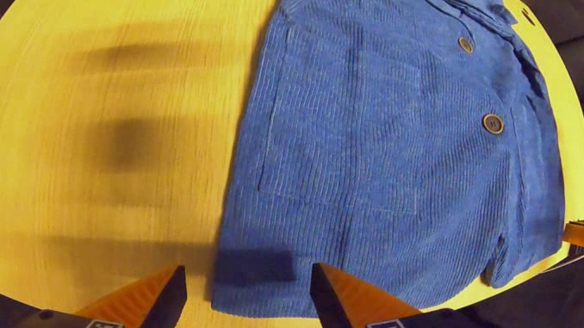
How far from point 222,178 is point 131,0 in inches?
7.78

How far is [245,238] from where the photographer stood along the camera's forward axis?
163 millimetres

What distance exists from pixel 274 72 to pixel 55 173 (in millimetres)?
179

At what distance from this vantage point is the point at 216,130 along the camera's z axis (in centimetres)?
17.1

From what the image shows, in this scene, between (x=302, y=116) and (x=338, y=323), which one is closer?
(x=338, y=323)

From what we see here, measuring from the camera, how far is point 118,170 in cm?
15.6

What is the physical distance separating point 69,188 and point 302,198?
0.538 feet

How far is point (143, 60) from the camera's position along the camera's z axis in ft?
0.55

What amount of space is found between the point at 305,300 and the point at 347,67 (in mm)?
188

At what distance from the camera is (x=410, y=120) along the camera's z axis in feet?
0.64

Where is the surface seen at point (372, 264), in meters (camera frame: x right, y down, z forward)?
(0.059, 0.078, 0.176)

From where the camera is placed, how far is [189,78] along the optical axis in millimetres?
172

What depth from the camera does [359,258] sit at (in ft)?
0.57

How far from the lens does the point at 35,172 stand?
14.1 centimetres

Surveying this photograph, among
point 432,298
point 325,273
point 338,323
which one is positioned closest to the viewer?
point 338,323

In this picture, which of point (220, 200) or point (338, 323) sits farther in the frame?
point (220, 200)

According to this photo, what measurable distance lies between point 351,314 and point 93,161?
185mm

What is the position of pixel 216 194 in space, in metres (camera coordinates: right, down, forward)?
(-0.047, 0.022, 0.166)

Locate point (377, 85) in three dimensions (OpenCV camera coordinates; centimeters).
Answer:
(6.5, -6.6, 19.1)

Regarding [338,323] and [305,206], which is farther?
[305,206]

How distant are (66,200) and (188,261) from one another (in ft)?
0.34

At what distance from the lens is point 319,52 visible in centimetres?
18.6

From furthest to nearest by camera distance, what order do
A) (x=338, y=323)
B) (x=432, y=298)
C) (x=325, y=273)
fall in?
(x=432, y=298) > (x=325, y=273) > (x=338, y=323)
